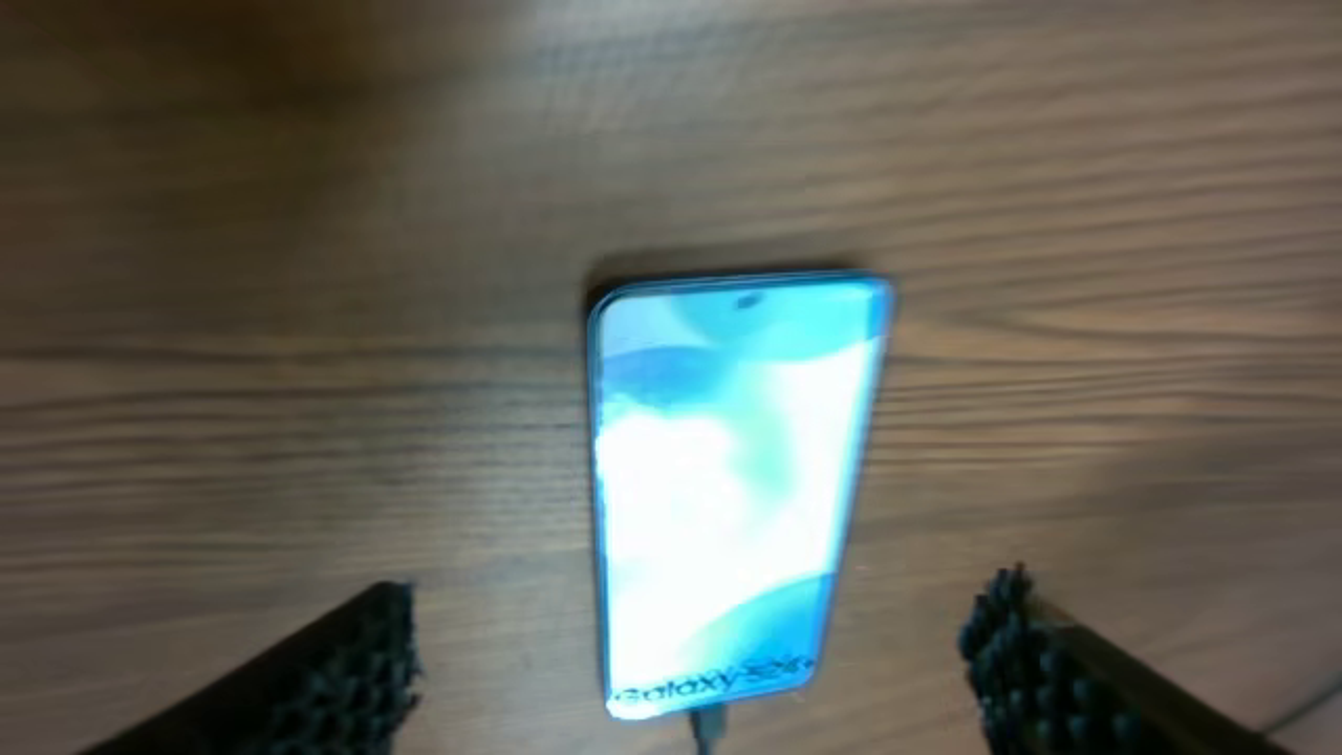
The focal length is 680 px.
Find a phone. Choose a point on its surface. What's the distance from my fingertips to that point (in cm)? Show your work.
Where the fingertips would meet: pixel (666, 620), depth ≈ 9.5 cm
Phone: pixel (734, 359), depth ≈ 17.1 cm
Forward = object depth - fingertip depth = 17.1 - 9.5 = 7.6 cm
Right of the fingertips ≈ 1.6 cm
Down from the fingertips ≈ -3.8 cm
Total distance = √(forward² + right² + down²) = √(7.6² + 1.6² + (-3.8)²) = 8.6 cm
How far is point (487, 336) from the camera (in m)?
0.161
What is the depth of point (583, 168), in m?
0.147
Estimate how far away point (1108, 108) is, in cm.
17.0
